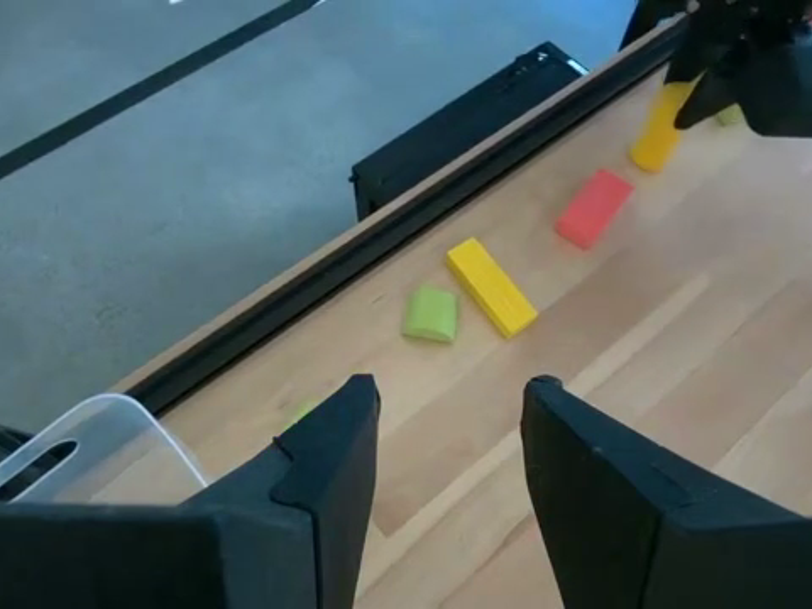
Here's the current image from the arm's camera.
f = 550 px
**So, is the green block seen at (430, 313) more than 3.8 centimeters away from the straight line the gripper's pointing along? Reply YES or NO.**
YES

**Left or right in the image: which way should the yellow block seen at (491, 285) be moved to line up with the gripper?**
left

**So if the arm pushes the gripper 60 centimeters forward, do the fingertips end up past the green block seen at (430, 313) or not? Reply YES or NO.**
YES

